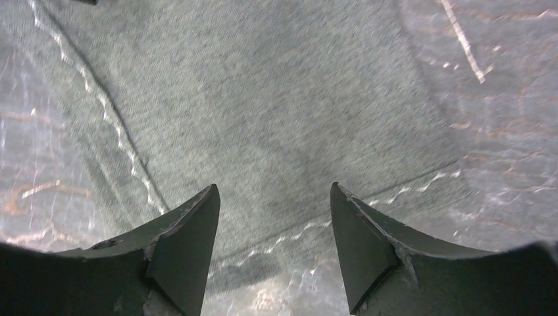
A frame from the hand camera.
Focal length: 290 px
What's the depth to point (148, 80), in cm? Approximately 20.6 cm
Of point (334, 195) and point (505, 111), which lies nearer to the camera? Point (334, 195)
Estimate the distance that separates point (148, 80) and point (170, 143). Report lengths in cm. Approximately 4.8 cm
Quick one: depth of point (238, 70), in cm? Approximately 20.1 cm
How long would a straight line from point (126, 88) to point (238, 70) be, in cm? Approximately 8.4 cm
